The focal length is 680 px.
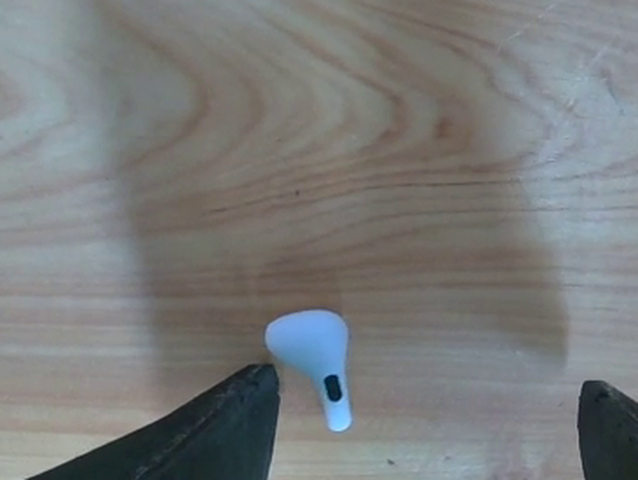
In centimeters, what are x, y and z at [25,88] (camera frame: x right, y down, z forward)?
(-5.0, -2.6, 12.8)

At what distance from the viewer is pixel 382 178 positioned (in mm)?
133

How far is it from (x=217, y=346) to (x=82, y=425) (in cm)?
3.7

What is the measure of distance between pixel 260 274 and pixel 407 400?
0.05 metres

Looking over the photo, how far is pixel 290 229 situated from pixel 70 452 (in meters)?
0.08

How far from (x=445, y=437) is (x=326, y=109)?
0.08m

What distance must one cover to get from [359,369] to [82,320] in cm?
5.9

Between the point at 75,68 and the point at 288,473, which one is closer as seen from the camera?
the point at 75,68

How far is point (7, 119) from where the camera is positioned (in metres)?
0.13

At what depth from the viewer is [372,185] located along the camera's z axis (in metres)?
0.13

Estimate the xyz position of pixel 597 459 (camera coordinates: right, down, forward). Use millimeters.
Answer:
(52, 41, 119)

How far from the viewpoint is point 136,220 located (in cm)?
13.8

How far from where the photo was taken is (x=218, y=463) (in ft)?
0.36

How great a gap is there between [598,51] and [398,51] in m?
0.04

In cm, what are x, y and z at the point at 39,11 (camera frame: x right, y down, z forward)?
(-4.5, -3.7, 12.2)

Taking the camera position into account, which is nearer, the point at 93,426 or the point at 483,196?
the point at 483,196

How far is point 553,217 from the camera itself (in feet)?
0.45

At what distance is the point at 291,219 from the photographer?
13.7cm

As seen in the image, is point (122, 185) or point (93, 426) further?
point (93, 426)

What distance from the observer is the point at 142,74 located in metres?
0.13

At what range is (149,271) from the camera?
142 mm
